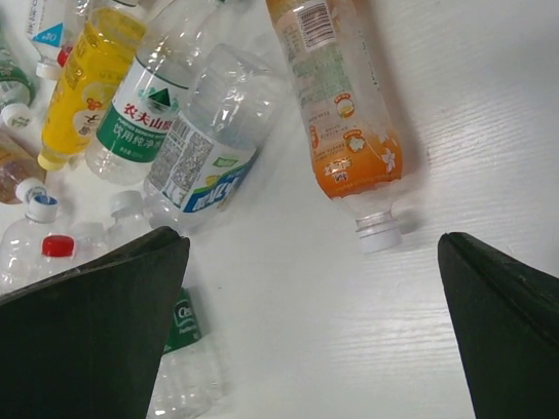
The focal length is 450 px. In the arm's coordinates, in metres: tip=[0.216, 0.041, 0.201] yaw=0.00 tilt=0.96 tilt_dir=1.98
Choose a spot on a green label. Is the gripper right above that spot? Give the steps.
Green label: at (138, 120)
Spot straight below the gripper: (451, 198)
Gap right in the image ≈ -0.272 m
Gap up in the image ≈ 0.064 m
Image right, in the arm's axes = (cos(yaw), sin(yaw)) = (cos(0.00), sin(0.00)) = (1.000, 0.000)
Image up, in the arm's axes = (-sin(yaw), cos(yaw)) = (0.000, 1.000)
Move = gap right × image right + gap up × image up = -0.272 × (1.000, 0.000) + 0.064 × (0.000, 1.000) = (-0.272, 0.064) m
New position = tip + move = (0.216, 0.041) + (-0.272, 0.064) = (-0.056, 0.105) m
Length of the move = √((-0.272)² + 0.064²) = 0.279 m
Lined up (within 0.02 m)? 0.279 ≥ 0.02, so no
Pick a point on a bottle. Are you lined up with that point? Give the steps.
Bottle: at (356, 153)
Spot straight below the gripper: (451, 198)
Gap right in the image ≈ -0.048 m
Gap up in the image ≈ 0.032 m
Image right, in the arm's axes = (cos(yaw), sin(yaw)) = (cos(0.00), sin(0.00)) = (1.000, 0.000)
Image up, in the arm's axes = (-sin(yaw), cos(yaw)) = (0.000, 1.000)
Move = gap right × image right + gap up × image up = -0.048 × (1.000, 0.000) + 0.032 × (0.000, 1.000) = (-0.048, 0.032) m
New position = tip + move = (0.216, 0.041) + (-0.048, 0.032) = (0.168, 0.073) m
Length of the move = √((-0.048)² + 0.032²) = 0.058 m
Lined up (within 0.02 m)? 0.058 ≥ 0.02, so no
